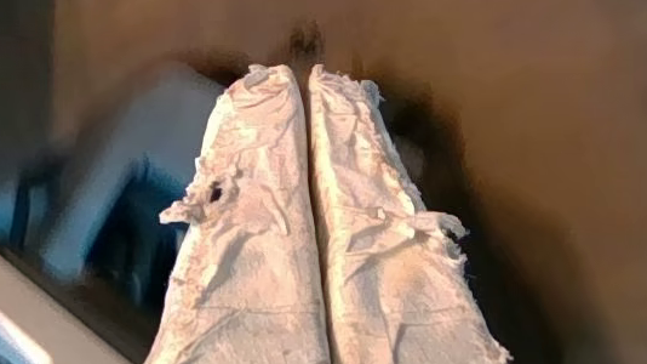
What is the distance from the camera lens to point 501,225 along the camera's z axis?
0.789 metres

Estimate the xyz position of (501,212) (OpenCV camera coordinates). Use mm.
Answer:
(169, 29, 787)

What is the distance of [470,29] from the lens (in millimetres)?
759

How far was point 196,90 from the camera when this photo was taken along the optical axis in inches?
24.64

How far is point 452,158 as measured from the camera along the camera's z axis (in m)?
0.798

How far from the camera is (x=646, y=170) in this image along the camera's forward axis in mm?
710

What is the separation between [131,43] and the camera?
987 mm

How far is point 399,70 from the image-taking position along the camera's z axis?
0.806m

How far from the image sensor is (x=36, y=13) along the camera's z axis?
1.066 metres

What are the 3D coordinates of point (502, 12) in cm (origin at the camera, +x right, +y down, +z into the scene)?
(16.3, -15.7, 74.1)

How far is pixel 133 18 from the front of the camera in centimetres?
97.4

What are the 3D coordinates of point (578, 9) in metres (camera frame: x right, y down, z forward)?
(0.221, -0.152, 0.708)
